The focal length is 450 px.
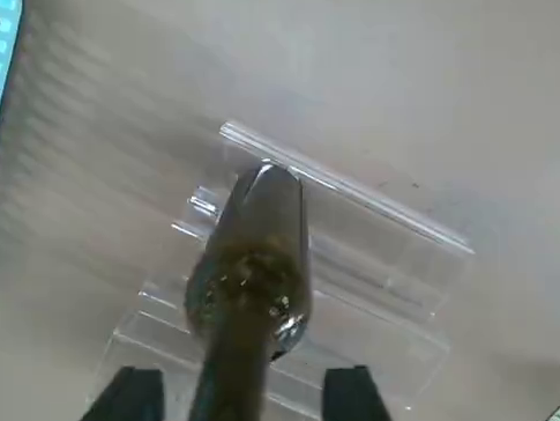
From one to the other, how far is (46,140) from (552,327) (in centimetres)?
59.1

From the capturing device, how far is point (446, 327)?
507 millimetres

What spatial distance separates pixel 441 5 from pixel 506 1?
5.9 centimetres

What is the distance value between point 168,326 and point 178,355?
4.0cm

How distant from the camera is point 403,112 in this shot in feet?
1.469

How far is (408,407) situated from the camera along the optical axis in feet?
1.756

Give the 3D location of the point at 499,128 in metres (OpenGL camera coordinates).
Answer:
(0.219, 0.081, -0.452)

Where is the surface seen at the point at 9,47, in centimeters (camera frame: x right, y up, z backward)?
(-25.2, 15.1, -42.0)

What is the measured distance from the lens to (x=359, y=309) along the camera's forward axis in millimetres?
501

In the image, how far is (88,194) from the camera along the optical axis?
468 mm

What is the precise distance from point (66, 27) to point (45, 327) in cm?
32.8

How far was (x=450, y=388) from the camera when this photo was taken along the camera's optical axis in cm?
52.8

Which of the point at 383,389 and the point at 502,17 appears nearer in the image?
the point at 502,17

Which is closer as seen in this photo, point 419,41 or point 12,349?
point 419,41

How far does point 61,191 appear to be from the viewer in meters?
0.467

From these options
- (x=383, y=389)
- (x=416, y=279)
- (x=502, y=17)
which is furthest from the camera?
(x=383, y=389)

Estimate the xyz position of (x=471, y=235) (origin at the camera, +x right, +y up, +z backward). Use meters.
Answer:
(0.205, -0.027, -0.479)

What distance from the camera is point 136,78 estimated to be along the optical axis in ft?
1.440

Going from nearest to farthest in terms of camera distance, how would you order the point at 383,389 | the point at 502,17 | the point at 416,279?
the point at 502,17, the point at 416,279, the point at 383,389

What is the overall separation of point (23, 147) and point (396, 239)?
0.400 metres

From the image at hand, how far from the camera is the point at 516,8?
425mm

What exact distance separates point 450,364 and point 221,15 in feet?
1.495
